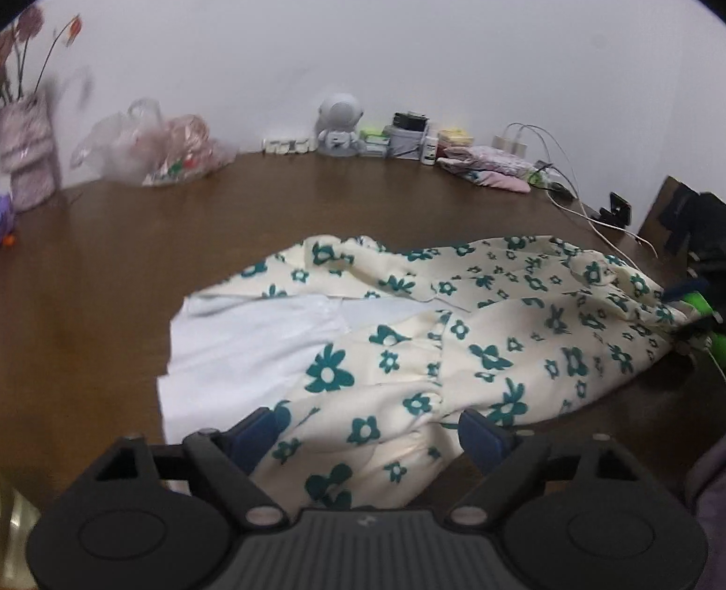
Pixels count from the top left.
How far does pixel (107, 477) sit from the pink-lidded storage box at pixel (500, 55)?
I don't see a pink-lidded storage box.
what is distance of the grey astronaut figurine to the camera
Its depth is about 665 mm.
